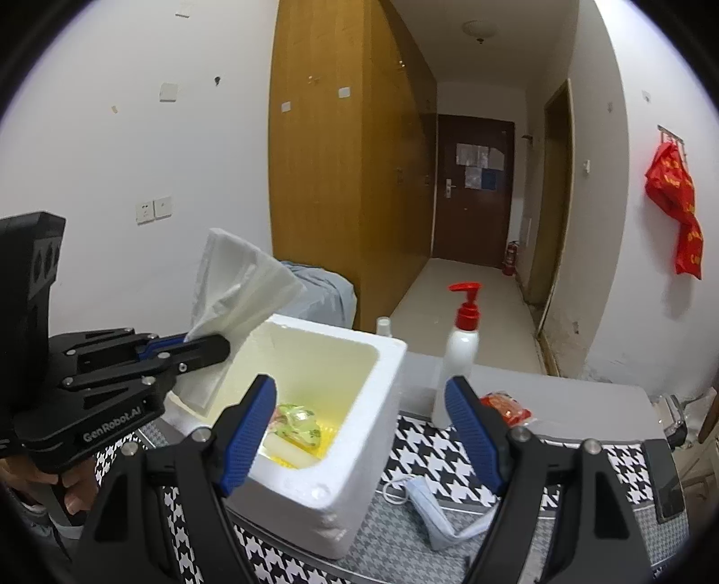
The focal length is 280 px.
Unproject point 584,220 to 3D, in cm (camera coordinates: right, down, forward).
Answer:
(132.0, -50.0, 115.7)

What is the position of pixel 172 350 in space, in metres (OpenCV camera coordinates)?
(-0.108, 0.026, 0.131)

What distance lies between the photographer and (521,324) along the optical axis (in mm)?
2097

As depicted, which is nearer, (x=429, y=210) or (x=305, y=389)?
(x=305, y=389)

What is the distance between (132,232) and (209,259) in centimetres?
105.0

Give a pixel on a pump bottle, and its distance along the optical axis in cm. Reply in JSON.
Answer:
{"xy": [459, 351], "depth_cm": 29.2}

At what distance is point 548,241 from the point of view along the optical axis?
6.940ft

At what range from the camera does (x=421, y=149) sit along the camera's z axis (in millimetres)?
2360

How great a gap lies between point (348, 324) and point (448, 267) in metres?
2.400

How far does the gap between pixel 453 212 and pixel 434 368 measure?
3.441 metres

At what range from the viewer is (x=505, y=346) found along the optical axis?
1.812 meters

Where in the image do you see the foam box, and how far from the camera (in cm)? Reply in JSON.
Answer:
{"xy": [360, 449], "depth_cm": 14.6}

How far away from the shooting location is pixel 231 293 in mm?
140

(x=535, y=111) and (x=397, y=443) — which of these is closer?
(x=397, y=443)

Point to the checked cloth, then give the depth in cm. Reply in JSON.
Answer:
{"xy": [432, 449], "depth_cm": 30.9}

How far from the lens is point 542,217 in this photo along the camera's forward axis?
6.799 feet

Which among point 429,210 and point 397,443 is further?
point 429,210

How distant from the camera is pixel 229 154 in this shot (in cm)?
111.4

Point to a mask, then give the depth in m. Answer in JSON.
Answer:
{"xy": [432, 507], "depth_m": 0.202}

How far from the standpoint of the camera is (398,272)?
2.244 meters

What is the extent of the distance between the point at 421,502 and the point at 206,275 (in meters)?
0.265
